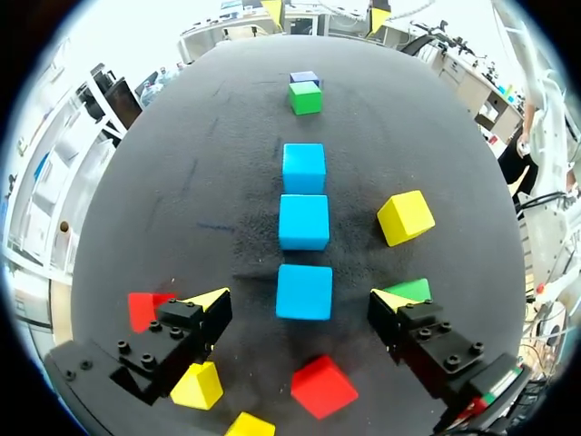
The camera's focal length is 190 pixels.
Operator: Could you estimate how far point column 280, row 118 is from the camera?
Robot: About 0.196 meters
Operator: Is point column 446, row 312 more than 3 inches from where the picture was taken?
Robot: Yep
